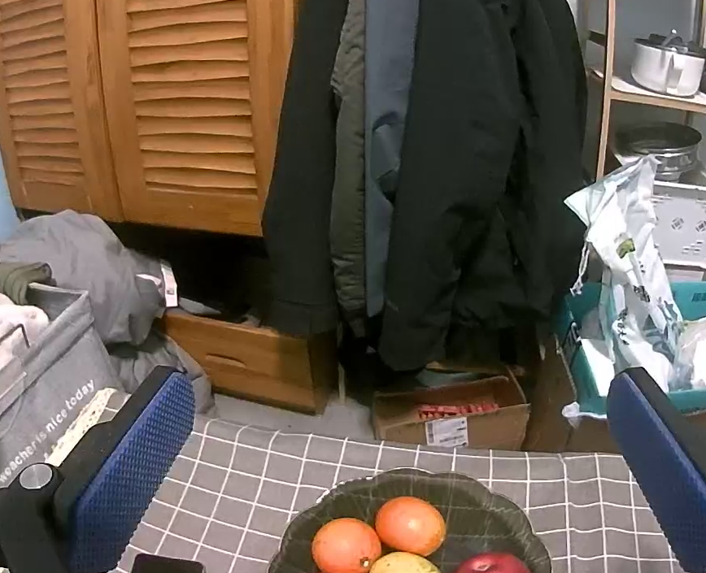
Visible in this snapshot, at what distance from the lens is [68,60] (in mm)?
760

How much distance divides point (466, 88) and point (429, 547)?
52.4 cm

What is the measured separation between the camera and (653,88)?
0.75 m

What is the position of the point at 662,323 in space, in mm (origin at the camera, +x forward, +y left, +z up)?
(639, -455, -68)

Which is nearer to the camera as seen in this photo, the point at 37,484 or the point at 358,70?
the point at 37,484

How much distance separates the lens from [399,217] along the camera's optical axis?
2.128 feet

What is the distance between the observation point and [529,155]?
0.65 m

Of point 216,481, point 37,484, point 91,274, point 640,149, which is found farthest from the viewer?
point 640,149

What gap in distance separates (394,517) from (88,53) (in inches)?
34.32

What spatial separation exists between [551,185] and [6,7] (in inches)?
43.95

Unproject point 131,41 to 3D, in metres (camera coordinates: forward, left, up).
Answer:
(0.723, 0.393, 0.405)

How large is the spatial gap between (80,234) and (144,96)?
0.27 metres

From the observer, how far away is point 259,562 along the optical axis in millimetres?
442

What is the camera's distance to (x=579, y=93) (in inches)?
30.63

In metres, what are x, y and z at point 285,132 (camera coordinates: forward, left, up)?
(0.689, 0.099, 0.219)

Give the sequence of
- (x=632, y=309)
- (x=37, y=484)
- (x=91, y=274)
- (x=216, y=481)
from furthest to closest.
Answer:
(x=91, y=274) → (x=632, y=309) → (x=216, y=481) → (x=37, y=484)

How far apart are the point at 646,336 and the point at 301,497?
0.55 metres

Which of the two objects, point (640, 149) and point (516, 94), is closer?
point (516, 94)

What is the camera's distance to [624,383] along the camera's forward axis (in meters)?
0.10

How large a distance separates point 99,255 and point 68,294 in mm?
223

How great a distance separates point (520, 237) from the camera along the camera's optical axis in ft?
2.38

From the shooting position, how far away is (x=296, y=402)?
104.2 cm
